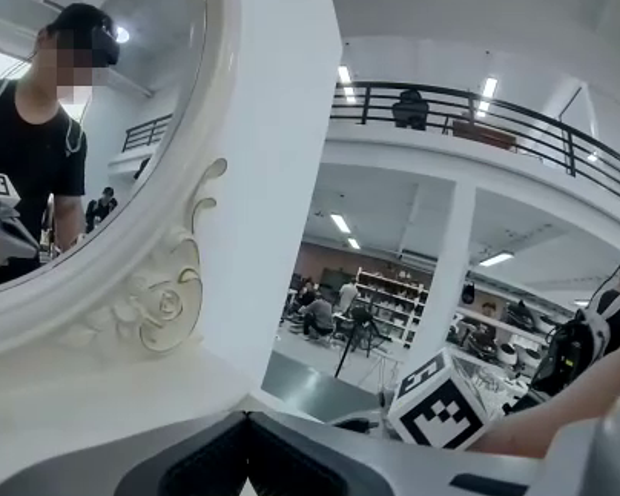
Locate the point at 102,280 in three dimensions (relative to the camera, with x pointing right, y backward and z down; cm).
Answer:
(-21.3, -17.8, 2.5)

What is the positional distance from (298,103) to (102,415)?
0.736 metres

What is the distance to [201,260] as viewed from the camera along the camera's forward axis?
33.9 centimetres

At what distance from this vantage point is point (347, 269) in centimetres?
520.1

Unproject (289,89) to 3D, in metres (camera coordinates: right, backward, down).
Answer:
(-0.032, -0.526, -0.380)

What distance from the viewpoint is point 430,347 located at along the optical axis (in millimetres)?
2090

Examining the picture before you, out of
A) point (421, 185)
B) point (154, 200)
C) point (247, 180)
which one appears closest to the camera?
point (154, 200)

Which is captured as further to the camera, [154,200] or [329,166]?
[329,166]

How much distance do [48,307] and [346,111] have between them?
3.503 m

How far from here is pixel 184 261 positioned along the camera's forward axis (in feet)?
0.974

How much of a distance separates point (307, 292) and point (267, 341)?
4.244m

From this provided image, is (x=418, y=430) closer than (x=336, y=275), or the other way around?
(x=418, y=430)

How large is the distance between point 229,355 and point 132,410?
0.334m

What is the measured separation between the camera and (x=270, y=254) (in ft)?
1.968

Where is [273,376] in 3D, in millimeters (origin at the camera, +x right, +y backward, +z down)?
(-326, -2106, 1312)

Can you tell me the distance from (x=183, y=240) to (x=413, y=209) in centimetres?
357.0

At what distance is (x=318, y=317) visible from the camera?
13.450 feet

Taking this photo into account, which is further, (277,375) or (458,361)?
(277,375)

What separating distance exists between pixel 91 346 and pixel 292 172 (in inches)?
23.44

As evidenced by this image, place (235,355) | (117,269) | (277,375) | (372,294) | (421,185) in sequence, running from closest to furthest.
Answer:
(117,269) → (235,355) → (277,375) → (421,185) → (372,294)

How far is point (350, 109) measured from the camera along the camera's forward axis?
2.988m

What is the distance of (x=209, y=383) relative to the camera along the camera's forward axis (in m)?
0.271

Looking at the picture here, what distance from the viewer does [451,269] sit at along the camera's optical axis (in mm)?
2171
